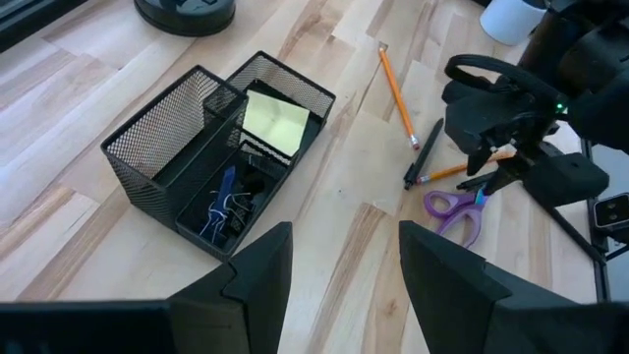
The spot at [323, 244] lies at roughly 12 in from the camera.
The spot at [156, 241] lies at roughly 11 in from the camera.
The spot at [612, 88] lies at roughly 8 in from the camera.
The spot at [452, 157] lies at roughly 15 in from the camera.
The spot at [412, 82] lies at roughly 17 in from the camera.
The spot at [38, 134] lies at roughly 12 in from the camera.
